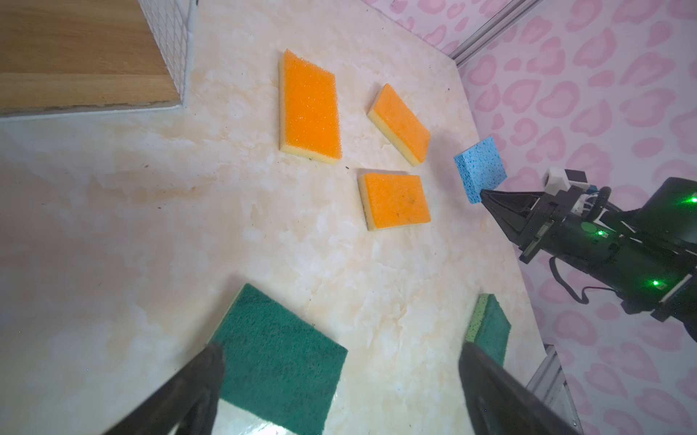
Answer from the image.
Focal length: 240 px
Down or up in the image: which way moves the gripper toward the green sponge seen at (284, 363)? down
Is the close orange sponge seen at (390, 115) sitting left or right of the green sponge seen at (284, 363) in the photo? right
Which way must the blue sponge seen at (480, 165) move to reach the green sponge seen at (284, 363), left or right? left
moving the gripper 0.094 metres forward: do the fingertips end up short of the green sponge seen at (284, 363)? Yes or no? no
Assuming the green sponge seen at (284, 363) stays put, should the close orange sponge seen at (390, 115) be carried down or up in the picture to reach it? down
